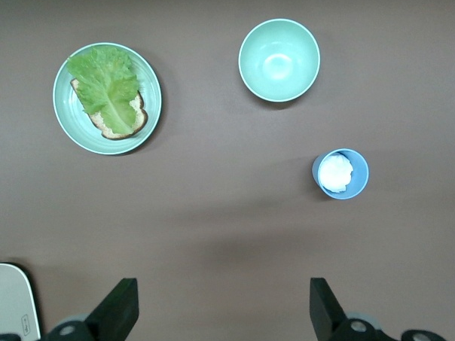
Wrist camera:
Prompt: need to line the fingers up with the mid blue cup at pixel (360, 174), which way, left or right?
a) right
b) left
Response: a) right

Prompt: Tool tip moves 43 centimeters along its heading. Still short of the mid blue cup at pixel (360, 174) afterwards?
a) No
b) Yes
Response: a) No

